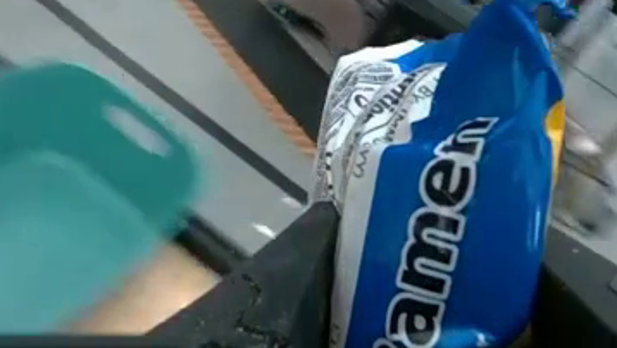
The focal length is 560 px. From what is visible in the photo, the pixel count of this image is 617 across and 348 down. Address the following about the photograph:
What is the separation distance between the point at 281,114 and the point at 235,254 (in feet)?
5.566

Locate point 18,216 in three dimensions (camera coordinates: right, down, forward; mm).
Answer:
(-189, 27, 382)

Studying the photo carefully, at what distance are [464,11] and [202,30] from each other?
1070 millimetres

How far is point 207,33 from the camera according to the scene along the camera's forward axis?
2.245 meters

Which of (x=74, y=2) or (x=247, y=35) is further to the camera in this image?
(x=247, y=35)

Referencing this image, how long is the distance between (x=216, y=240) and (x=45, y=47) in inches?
62.96

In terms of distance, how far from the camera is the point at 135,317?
37.1 cm

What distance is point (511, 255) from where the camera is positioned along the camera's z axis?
0.073 metres

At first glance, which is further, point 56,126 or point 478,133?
point 56,126

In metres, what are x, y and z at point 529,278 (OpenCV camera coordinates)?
(0.029, 0.014, 0.073)

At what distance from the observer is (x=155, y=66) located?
1.946m

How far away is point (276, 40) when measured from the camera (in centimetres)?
248.2

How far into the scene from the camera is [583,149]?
9.129 feet

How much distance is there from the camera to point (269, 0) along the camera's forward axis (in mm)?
2691

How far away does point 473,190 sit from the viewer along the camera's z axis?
0.244 ft

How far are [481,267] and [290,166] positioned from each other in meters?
1.825

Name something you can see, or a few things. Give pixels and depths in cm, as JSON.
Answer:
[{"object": "blue-white noodle packet", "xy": [457, 209], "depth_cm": 7.5}]

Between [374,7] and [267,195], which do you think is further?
[374,7]
